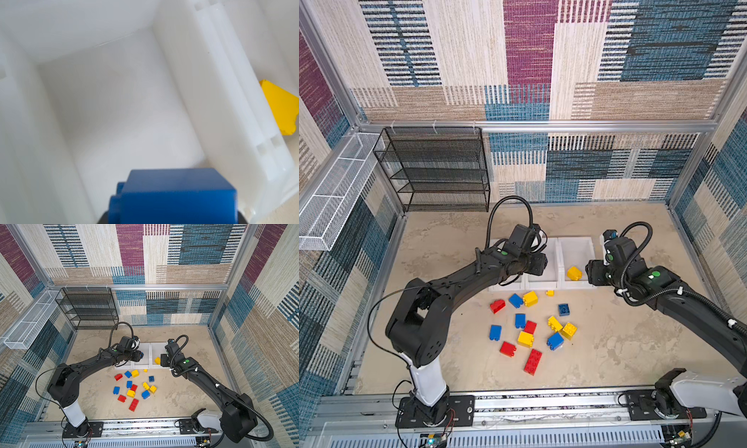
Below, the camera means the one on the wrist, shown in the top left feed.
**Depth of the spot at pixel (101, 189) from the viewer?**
7.6 inches.

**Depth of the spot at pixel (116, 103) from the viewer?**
8.0 inches.

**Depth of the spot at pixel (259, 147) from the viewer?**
5.3 inches.

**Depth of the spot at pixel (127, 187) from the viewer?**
3.4 inches.

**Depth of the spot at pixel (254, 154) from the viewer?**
5.3 inches.

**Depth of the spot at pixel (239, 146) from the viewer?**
5.7 inches.

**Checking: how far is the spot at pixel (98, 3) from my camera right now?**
5.5 inches.

